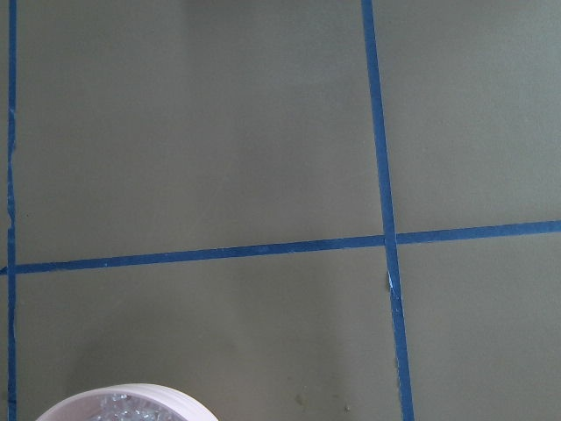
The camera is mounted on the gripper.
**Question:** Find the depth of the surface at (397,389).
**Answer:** 0.365 m

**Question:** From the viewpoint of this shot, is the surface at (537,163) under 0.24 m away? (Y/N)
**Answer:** N

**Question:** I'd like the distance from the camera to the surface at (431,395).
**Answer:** 0.360 m

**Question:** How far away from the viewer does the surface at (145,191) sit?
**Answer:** 0.424 m

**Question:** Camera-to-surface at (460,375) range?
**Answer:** 0.358 m

